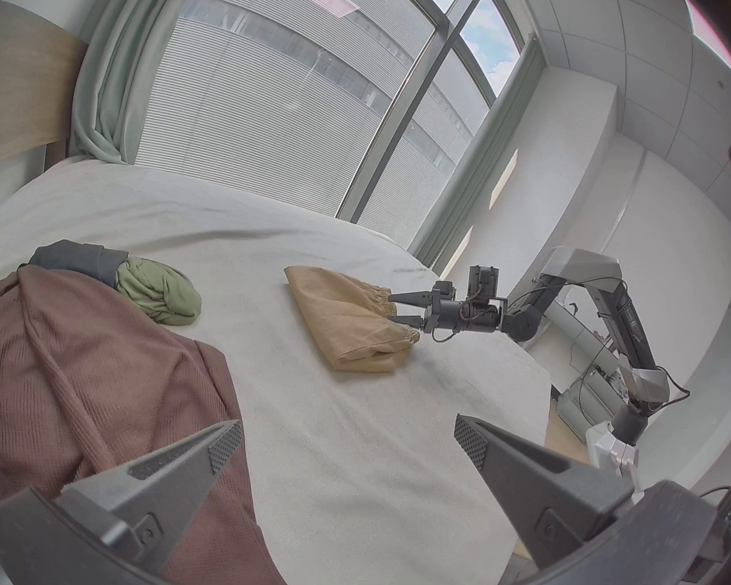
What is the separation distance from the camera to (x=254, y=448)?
0.18m

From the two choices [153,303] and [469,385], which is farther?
[469,385]

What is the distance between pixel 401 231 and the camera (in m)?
1.90

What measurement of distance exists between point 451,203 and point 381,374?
1.90 m

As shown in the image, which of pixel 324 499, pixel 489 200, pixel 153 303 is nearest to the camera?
pixel 324 499

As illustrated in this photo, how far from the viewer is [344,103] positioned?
1141 mm

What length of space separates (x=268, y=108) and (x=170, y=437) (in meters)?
1.38

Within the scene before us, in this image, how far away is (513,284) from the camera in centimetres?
185.6

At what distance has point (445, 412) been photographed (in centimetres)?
36.6

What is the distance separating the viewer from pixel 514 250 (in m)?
1.85

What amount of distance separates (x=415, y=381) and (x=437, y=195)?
1868 mm

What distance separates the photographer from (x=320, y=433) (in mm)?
229

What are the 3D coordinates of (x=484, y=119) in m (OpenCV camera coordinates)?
(1.077, -1.531, 1.655)

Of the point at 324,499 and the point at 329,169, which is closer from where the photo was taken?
the point at 324,499

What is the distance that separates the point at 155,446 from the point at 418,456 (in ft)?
0.98

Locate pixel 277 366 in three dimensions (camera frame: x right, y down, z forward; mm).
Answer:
(-114, 97, 277)

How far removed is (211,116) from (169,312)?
44.81 inches

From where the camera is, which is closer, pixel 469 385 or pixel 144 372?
pixel 144 372

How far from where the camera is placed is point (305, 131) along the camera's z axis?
1122 millimetres

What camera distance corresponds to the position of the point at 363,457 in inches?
8.99

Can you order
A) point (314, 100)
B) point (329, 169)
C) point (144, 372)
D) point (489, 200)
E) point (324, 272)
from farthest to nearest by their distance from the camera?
point (489, 200), point (329, 169), point (314, 100), point (324, 272), point (144, 372)

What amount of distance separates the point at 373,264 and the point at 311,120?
0.94m

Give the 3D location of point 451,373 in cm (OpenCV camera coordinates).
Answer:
(19.9, 18.1, 49.3)
